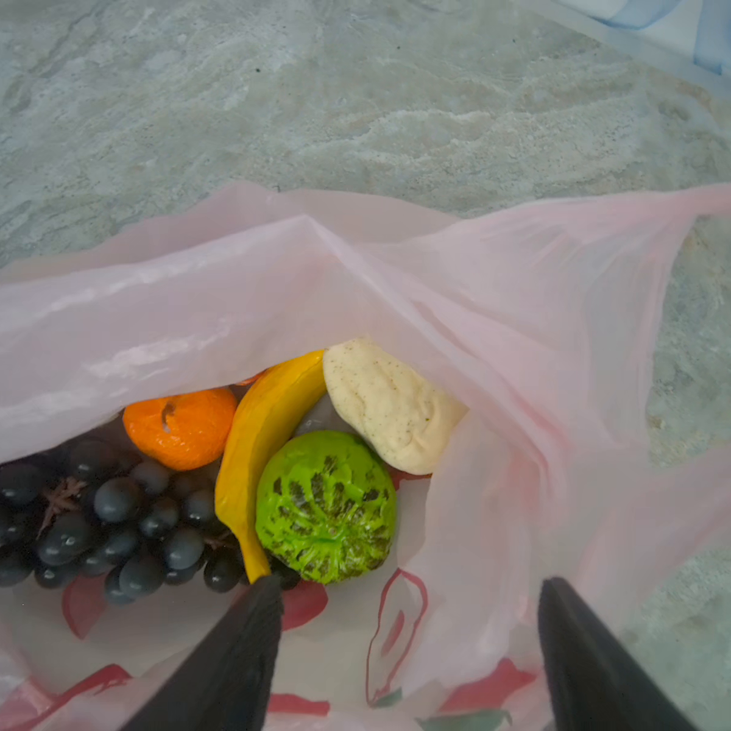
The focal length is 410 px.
If I stand where the camera is, which way do I move my hand to go from the green fruit near (325, 524) to the orange near (179, 427), left or right?
left
If the orange near (179, 427) must end up exactly halfway across the photo, which way does it travel, left or right?
right
